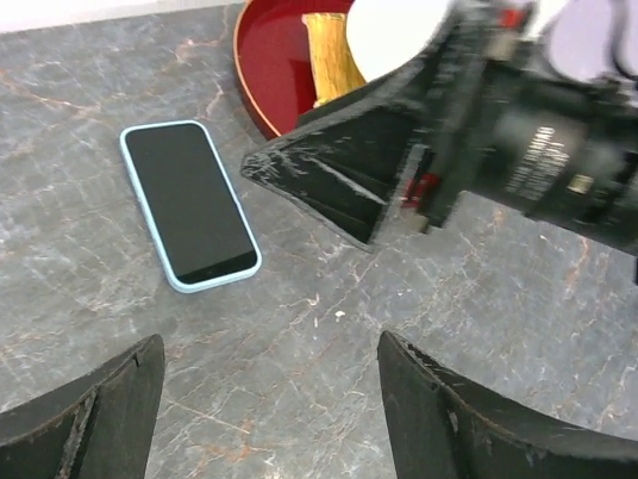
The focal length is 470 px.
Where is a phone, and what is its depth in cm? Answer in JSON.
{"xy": [202, 237], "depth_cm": 36.5}
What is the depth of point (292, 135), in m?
0.21
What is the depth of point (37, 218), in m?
0.34
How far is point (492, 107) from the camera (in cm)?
17.6
